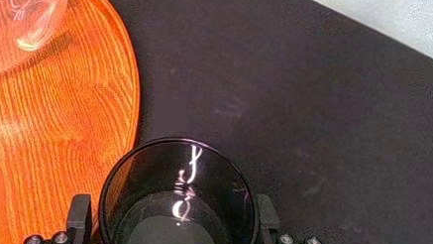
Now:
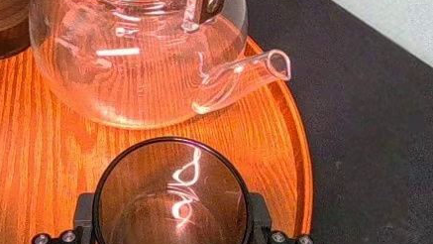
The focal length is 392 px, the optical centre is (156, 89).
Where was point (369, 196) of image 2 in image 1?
[199, 91]
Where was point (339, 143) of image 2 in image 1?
[173, 53]
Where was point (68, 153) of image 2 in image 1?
out of view
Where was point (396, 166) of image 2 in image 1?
[223, 61]
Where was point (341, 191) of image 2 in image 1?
[175, 93]
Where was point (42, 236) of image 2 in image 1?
on the gripper
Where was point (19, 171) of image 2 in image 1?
out of view
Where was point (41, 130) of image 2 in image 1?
out of view
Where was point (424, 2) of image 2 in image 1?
out of view
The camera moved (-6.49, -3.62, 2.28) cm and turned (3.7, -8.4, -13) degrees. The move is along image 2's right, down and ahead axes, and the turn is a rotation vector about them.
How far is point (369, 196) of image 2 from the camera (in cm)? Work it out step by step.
In image 1: (199, 91)
Lens distortion: small
Corrected for the turn = (199, 91) rotated by (-3.7, 8.4, 13) degrees = (254, 133)
Parallax in x = 254 - 369 = -115 px
Pixels from centre = 254 - 156 = 98 px
Depth = (focal length * move right - pixels from centre * move ahead) / parallax = (392 * (-6.49) - 98 * 2.28) / (-115) = (-2544.08 - 223.44) / (-115) = -2767.52 / (-115) = 24.1 cm
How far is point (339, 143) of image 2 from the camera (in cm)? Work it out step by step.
In image 1: (173, 53)
Lens distortion: small
Corrected for the turn = (173, 53) rotated by (-3.7, 8.4, 13) degrees = (236, 89)
Parallax in x = 236 - 339 = -103 px
Pixels from centre = 236 - 156 = 80 px
Depth = (focal length * move right - pixels from centre * move ahead) / parallax = (392 * (-6.49) - 80 * 2.28) / (-103) = (-2544.08 - 182.4) / (-103) = -2726.48 / (-103) = 26.5 cm
